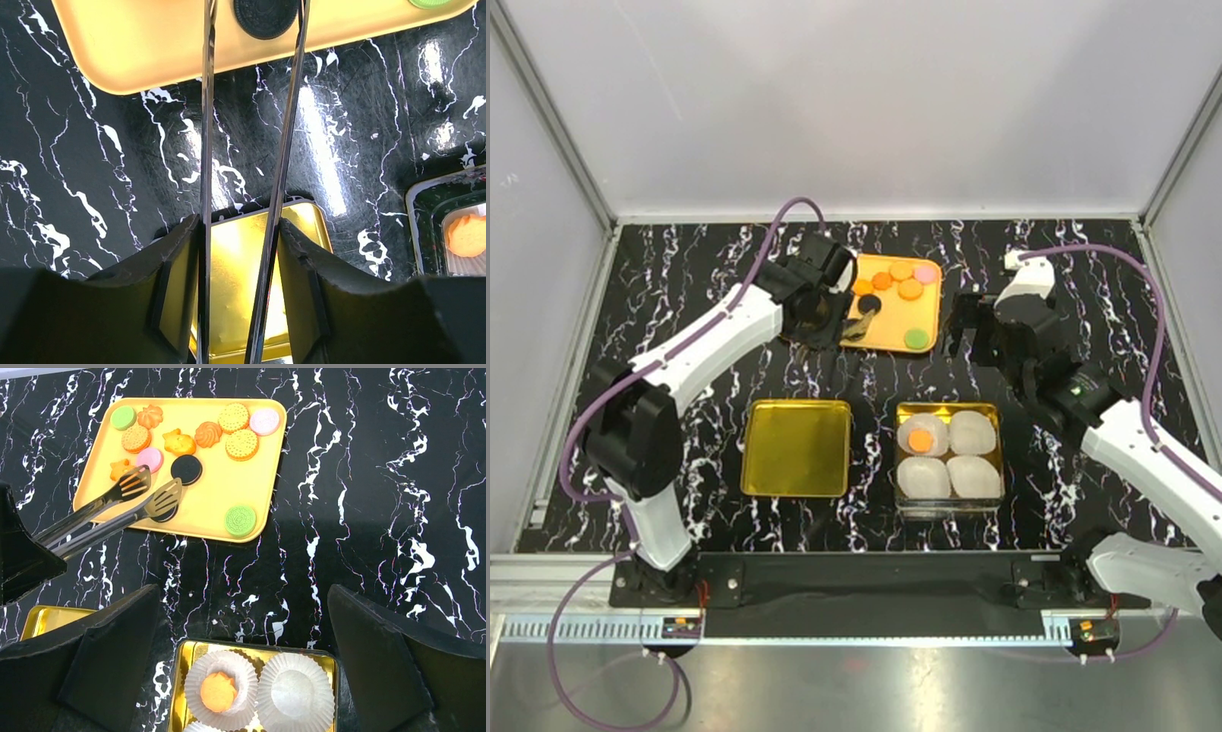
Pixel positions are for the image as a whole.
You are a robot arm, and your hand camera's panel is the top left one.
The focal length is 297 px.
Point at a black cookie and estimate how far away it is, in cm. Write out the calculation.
Position in the image: (264, 15)
Opposite edges: (236, 19), (294, 19)
Apparent span = 294 − 236 = 58 px
Real span ≈ 4.2 cm
Depth = focal length × real span / apparent span = 297 × 4.2 / 58 = 21.5 cm
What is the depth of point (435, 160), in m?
0.25
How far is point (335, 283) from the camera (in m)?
0.07
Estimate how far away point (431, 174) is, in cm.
25.9
